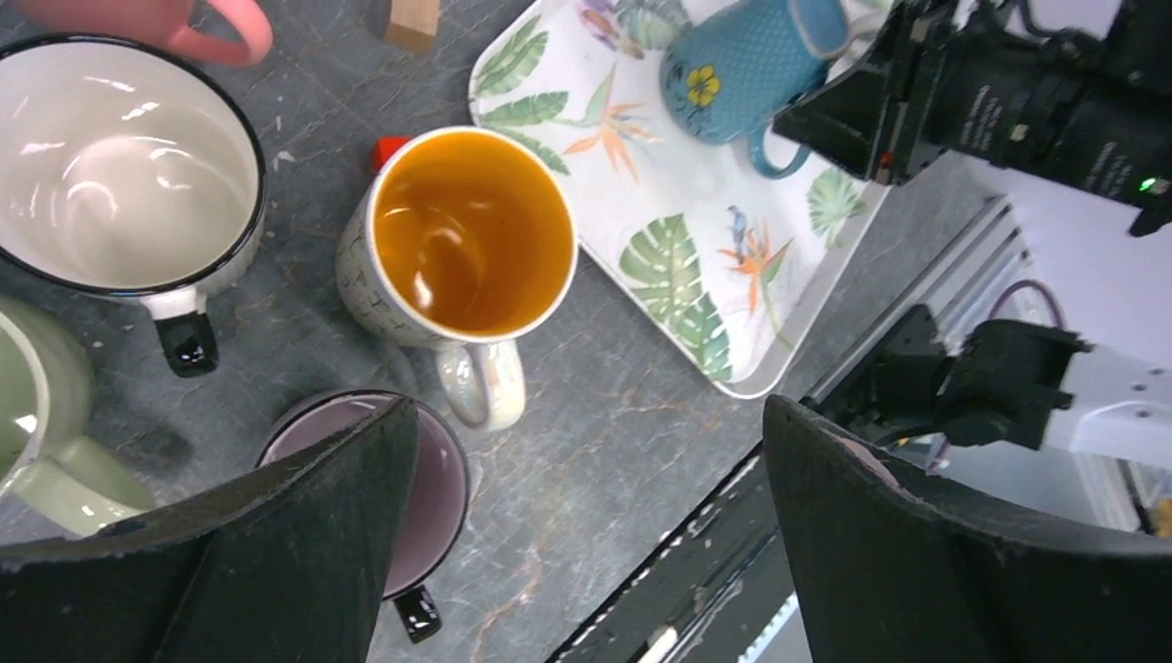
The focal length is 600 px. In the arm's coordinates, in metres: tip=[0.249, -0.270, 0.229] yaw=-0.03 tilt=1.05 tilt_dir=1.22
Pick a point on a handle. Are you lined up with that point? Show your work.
Handle: at (481, 373)
Going straight down, the gripper lands at: (405, 396)
Error right in the picture ≈ 0.010 m
Error up in the picture ≈ 0.010 m
Picture right, in the arm's axes = (cos(yaw), sin(yaw)) = (cos(-0.03), sin(-0.03)) = (1.000, -0.030)
Picture up, in the arm's axes = (-sin(yaw), cos(yaw)) = (0.030, 1.000)
Move = error right × picture right + error up × picture up = 0.010 × (1.000, -0.030) + 0.010 × (0.030, 1.000) = (0.010, 0.010) m
New position = tip + move = (0.249, -0.270) + (0.010, 0.010) = (0.259, -0.260) m
Distance to move = √(0.010² + 0.010²) = 0.014 m
Lined up (within 0.02 m)? 0.014 < 0.02, so yes
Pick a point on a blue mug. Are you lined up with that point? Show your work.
Blue mug: at (751, 58)
Going straight down, the gripper lands at: (405, 396)
Error right in the picture ≈ 0.183 m
Error up in the picture ≈ 0.206 m
Picture right, in the arm's axes = (cos(yaw), sin(yaw)) = (cos(-0.03), sin(-0.03)) = (1.000, -0.030)
Picture up, in the arm's axes = (-sin(yaw), cos(yaw)) = (0.030, 1.000)
Move = error right × picture right + error up × picture up = 0.183 × (1.000, -0.030) + 0.206 × (0.030, 1.000) = (0.189, 0.201) m
New position = tip + move = (0.249, -0.270) + (0.189, 0.201) = (0.438, -0.069) m
Distance to move = √(0.189² + 0.201²) = 0.276 m
Lined up (within 0.02 m)? 0.276 ≥ 0.02, so no
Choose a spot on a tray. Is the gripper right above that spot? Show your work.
Tray: at (563, 86)
Going straight down, the gripper lands at: (405, 396)
Error right in the picture ≈ 0.091 m
Error up in the picture ≈ 0.199 m
Picture right, in the arm's axes = (cos(yaw), sin(yaw)) = (cos(-0.03), sin(-0.03)) = (1.000, -0.030)
Picture up, in the arm's axes = (-sin(yaw), cos(yaw)) = (0.030, 1.000)
Move = error right × picture right + error up × picture up = 0.091 × (1.000, -0.030) + 0.199 × (0.030, 1.000) = (0.097, 0.196) m
New position = tip + move = (0.249, -0.270) + (0.097, 0.196) = (0.346, -0.074) m
Distance to move = √(0.097² + 0.196²) = 0.219 m
Lined up (within 0.02 m)? 0.219 ≥ 0.02, so no
